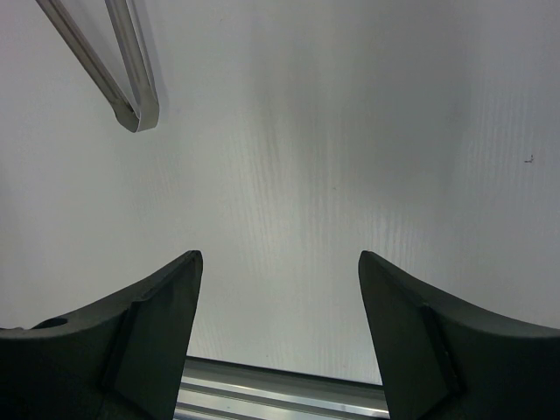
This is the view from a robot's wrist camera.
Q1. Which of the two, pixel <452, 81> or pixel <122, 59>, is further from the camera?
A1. Pixel <122, 59>.

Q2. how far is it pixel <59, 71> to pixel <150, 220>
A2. Approx. 5.4 inches.

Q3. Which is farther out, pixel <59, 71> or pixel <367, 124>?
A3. Pixel <59, 71>.

